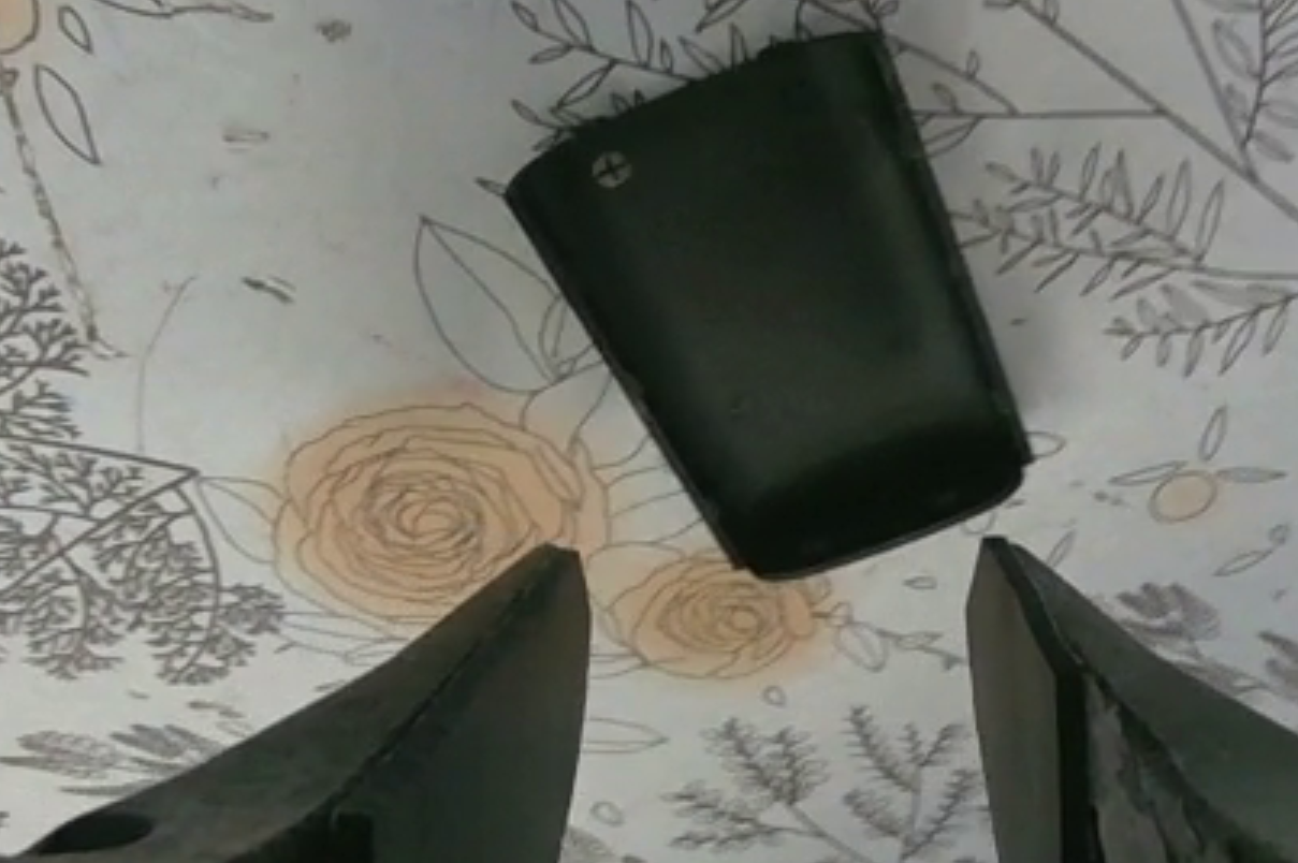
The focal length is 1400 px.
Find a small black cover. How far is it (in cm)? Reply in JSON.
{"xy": [735, 223], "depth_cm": 14.5}
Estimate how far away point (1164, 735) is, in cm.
9.1
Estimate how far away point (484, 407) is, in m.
0.163
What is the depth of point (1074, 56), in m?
0.143
